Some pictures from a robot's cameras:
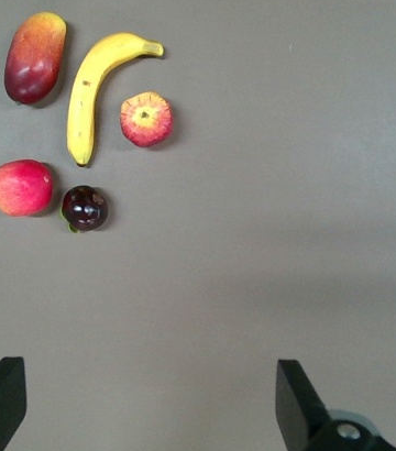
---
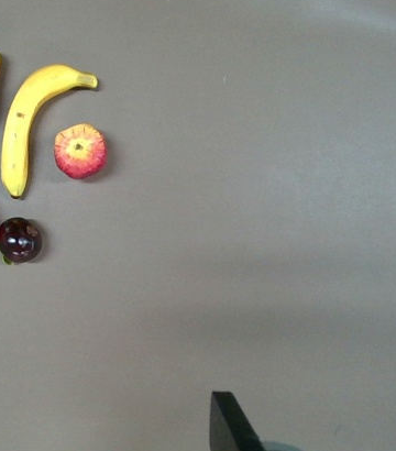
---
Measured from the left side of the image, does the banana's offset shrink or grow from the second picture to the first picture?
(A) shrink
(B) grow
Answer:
(B) grow
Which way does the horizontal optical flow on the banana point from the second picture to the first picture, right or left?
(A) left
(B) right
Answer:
(B) right
